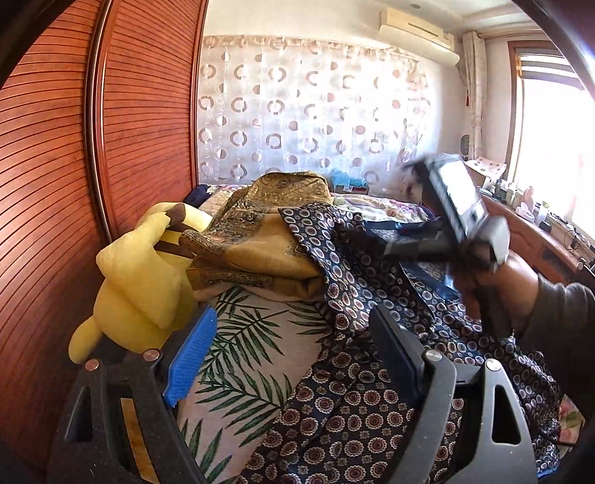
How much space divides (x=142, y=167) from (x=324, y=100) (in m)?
1.630

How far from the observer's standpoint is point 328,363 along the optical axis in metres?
0.178

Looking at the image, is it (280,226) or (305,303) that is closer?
(305,303)

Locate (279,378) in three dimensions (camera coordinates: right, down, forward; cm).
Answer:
(-1.5, 11.8, 17.5)

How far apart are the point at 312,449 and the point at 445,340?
0.609ft

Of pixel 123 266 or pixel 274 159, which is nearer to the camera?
pixel 123 266

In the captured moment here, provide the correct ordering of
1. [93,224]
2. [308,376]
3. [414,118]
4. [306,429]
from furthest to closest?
1. [414,118]
2. [93,224]
3. [308,376]
4. [306,429]

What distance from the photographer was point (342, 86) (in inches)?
64.85

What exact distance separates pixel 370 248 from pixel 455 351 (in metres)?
0.180

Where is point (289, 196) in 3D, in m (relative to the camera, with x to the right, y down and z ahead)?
(-0.014, -0.082, 0.408)

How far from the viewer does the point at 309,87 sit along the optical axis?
1.646 m

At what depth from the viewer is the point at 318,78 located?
1.605 m

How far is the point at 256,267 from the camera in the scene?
23.3 centimetres

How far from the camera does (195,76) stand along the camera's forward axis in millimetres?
849

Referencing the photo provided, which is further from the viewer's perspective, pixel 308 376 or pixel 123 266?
pixel 123 266

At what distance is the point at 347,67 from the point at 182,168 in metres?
1.627

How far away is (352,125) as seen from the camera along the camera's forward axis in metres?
1.826

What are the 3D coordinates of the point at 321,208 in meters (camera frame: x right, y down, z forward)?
(0.037, -0.050, 0.349)

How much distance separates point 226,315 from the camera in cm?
23.0

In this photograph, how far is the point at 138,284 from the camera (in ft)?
1.007

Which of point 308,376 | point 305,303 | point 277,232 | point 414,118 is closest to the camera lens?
point 308,376

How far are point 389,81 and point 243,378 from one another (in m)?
2.294

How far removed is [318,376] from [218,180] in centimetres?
209.8
